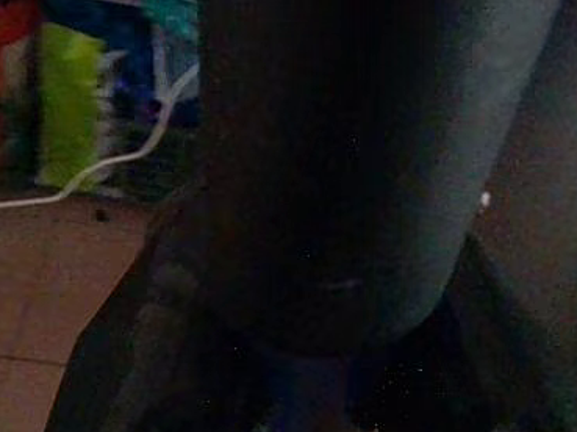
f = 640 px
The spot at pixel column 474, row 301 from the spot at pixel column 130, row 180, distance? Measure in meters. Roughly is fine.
1.08 meters
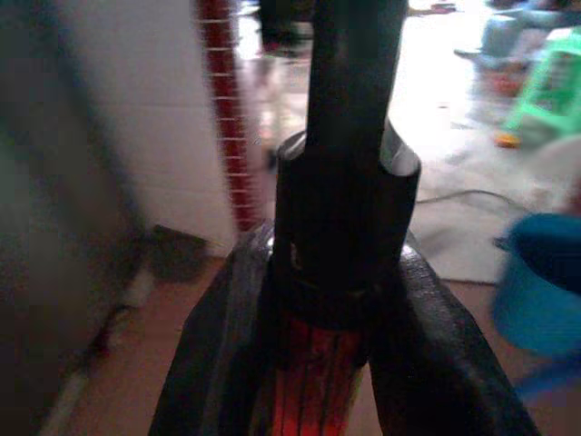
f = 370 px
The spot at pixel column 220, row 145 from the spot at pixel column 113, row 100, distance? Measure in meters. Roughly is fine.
0.26 meters
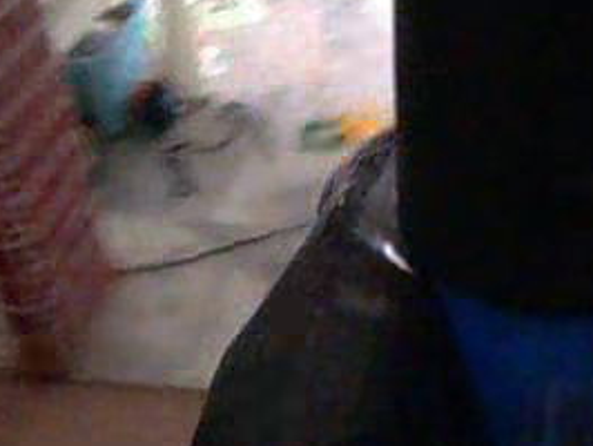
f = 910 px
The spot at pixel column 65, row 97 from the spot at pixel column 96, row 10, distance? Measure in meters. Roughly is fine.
0.17 meters
